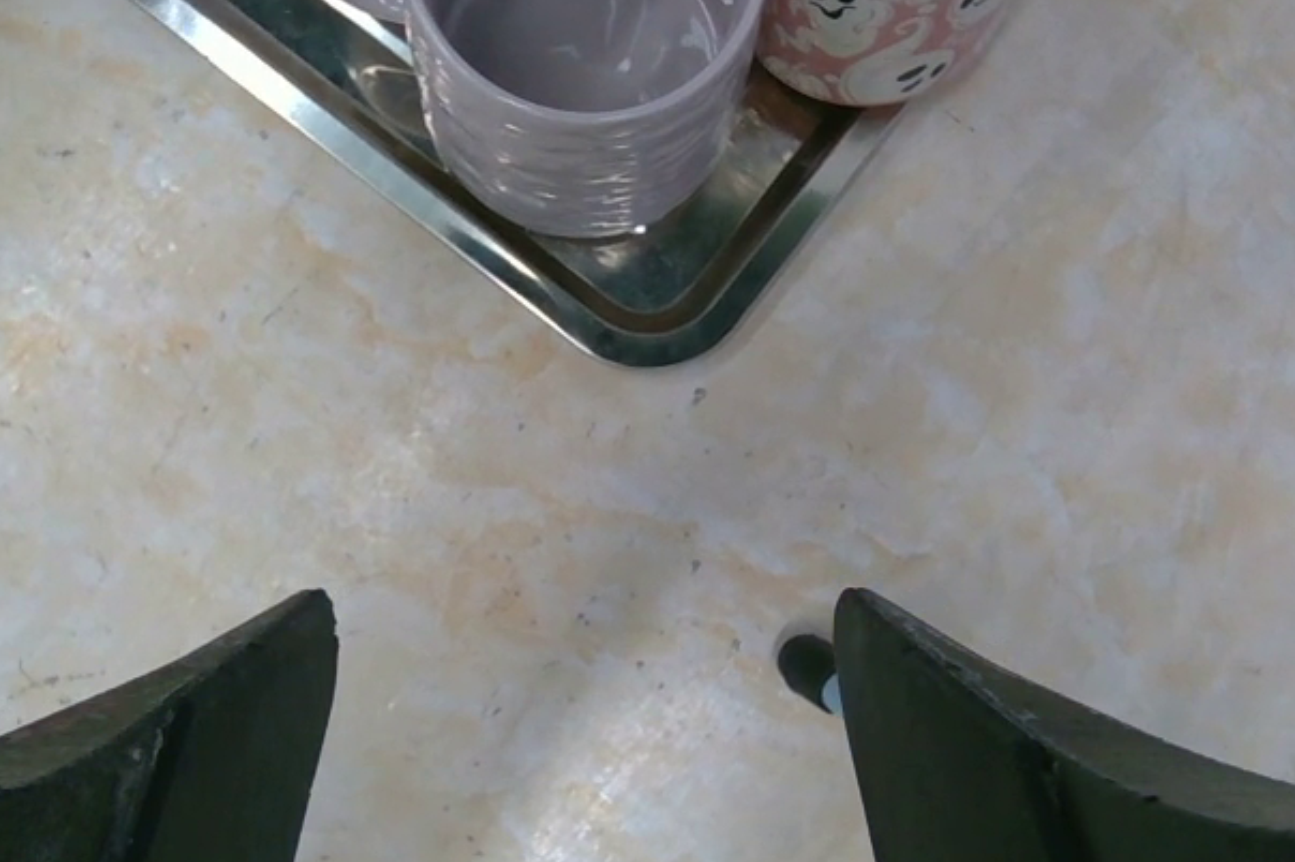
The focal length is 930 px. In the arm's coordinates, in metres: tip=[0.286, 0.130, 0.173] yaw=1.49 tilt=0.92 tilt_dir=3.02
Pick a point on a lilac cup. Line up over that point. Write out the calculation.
Lilac cup: at (584, 80)
Spot straight below the gripper: (565, 566)
Error right in the picture ≈ 0.003 m
Error up in the picture ≈ 0.160 m
Picture right, in the arm's axes = (cos(yaw), sin(yaw)) = (cos(1.49), sin(1.49)) = (0.081, 0.997)
Picture up, in the arm's axes = (-sin(yaw), cos(yaw)) = (-0.997, 0.081)
Move = error right × picture right + error up × picture up = 0.003 × (0.081, 0.997) + 0.160 × (-0.997, 0.081) = (-0.159, 0.016) m
New position = tip + move = (0.286, 0.130) + (-0.159, 0.016) = (0.127, 0.146) m
Distance to move = √((-0.159)² + 0.016²) = 0.160 m
Lined up already (within 0.02 m)? 0.160 ≥ 0.02, so no
